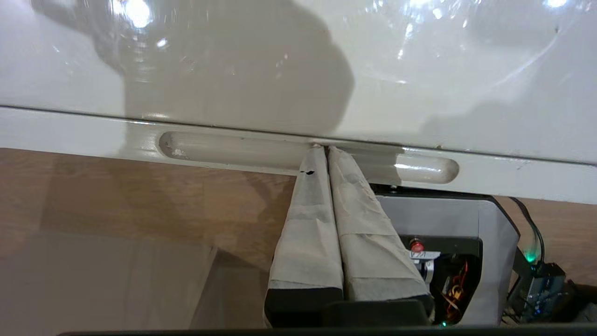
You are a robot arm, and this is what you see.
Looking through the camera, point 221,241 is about 92.2 centimetres away.
